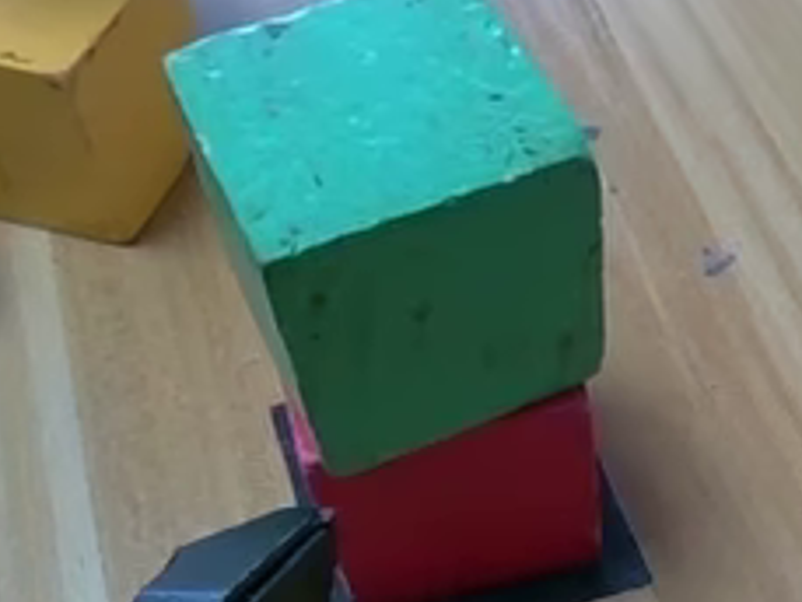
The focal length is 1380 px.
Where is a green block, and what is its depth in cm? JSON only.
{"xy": [401, 180], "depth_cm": 15.3}
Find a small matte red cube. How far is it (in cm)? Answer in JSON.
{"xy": [495, 505], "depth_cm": 19.7}
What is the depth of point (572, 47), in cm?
28.7
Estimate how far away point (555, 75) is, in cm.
28.3
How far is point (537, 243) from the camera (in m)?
0.161
